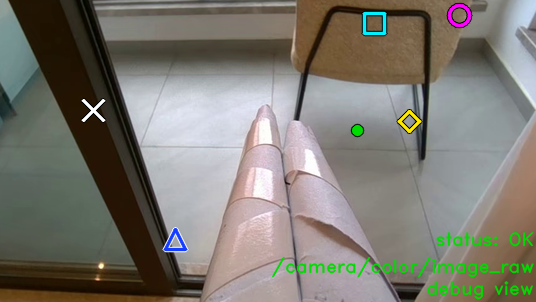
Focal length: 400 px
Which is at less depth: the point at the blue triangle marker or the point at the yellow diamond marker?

The point at the blue triangle marker is closer to the camera.

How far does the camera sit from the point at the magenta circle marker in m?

Estimated at 1.31 meters.

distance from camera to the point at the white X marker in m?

0.74 meters or so.

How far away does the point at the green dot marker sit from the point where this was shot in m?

Approximately 1.91 meters.

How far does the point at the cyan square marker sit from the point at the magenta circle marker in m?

Looks like 0.26 meters.

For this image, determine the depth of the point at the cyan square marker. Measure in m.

Approximately 1.37 meters.

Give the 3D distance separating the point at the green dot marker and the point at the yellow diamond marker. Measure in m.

About 0.26 meters apart.

